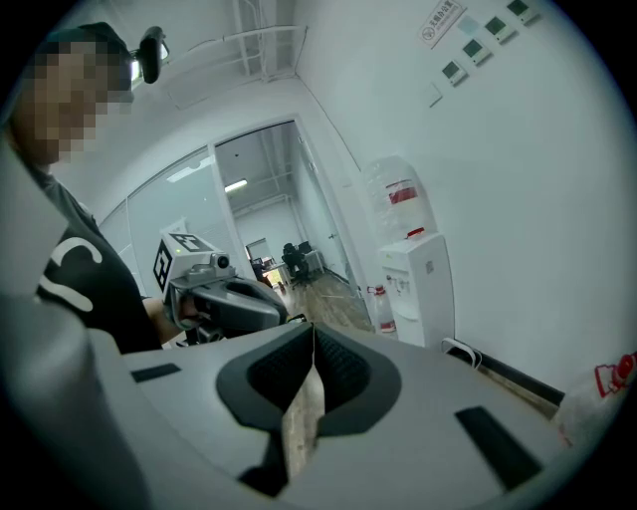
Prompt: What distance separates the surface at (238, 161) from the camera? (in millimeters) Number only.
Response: 3116

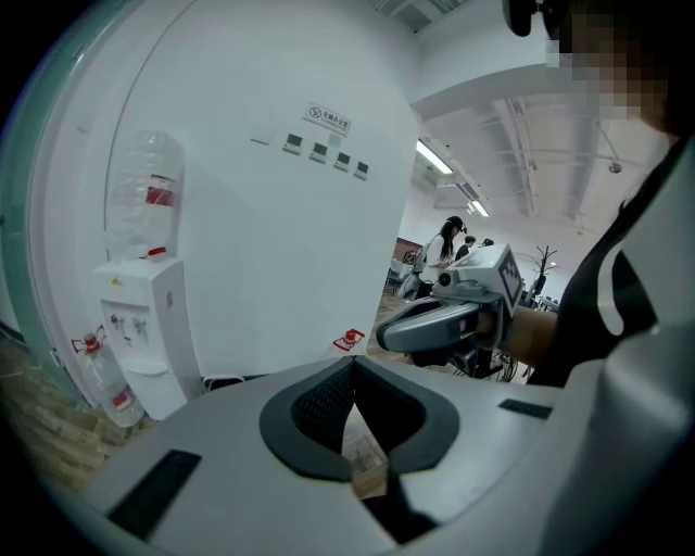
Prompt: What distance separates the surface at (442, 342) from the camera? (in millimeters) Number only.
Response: 136

